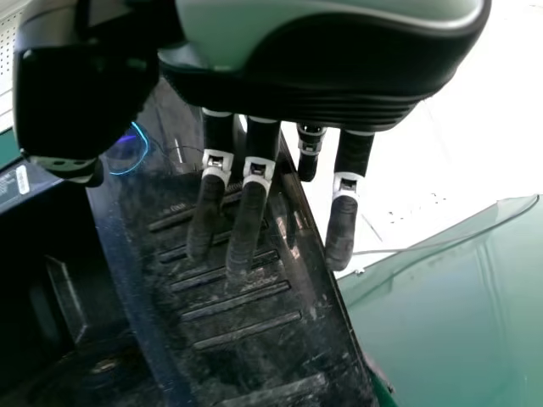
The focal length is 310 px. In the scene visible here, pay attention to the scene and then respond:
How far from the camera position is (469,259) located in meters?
0.322

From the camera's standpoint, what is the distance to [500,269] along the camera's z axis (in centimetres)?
31.8
